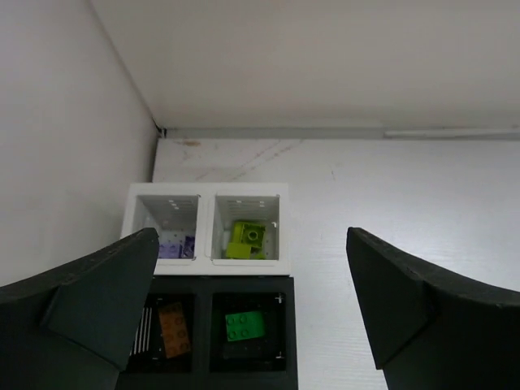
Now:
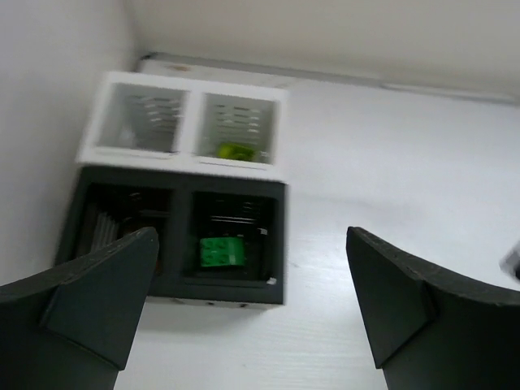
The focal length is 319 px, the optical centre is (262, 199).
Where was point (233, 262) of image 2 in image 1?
[254, 335]
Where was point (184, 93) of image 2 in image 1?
[197, 196]
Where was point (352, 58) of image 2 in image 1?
[350, 114]
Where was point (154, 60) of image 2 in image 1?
[168, 138]
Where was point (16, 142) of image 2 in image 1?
hidden
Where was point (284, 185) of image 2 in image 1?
[291, 278]
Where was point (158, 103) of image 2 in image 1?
[176, 203]
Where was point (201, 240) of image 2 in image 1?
[225, 317]
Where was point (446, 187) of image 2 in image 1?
[451, 234]
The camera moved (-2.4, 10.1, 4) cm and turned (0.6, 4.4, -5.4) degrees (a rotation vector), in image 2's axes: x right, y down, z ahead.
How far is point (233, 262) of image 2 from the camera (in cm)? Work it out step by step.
Match in image 1: (254, 335)
Lens distortion: small
Without the rotation = (254, 335) rotated by (-0.6, -4.4, 5.4) degrees = (216, 337)
Disparity in y = 337 - 262 = 75 px
Pixels from centre = 337 - 199 = 138 px
Depth = (focal length * move down - pixels from centre * move ahead) / disparity = (319 * 10.1 - 138 * 4) / 75 = (3221.9 - 552) / 75 = 2669.9 / 75 = 35.6 cm
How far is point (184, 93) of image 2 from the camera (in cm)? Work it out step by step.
Match in image 1: (197, 196)
Lens distortion: small
Without the rotation = (197, 196) rotated by (-0.6, -4.4, 5.4) degrees = (172, 192)
Disparity in y = 192 - 93 = 99 px
Pixels from centre = 192 - 199 = -7 px
Depth = (focal length * move down - pixels from centre * move ahead) / disparity = (319 * 10.1 - (-7) * 4) / 99 = (3221.9 - (-28)) / 99 = 3249.9 / 99 = 32.8 cm
